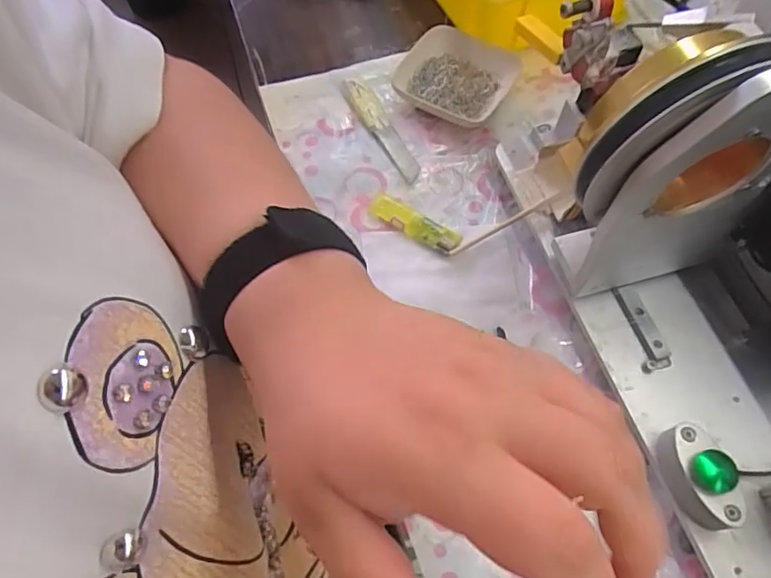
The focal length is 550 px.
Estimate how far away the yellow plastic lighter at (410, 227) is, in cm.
44.2
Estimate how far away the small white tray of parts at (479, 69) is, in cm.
50.8
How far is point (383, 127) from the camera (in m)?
0.48
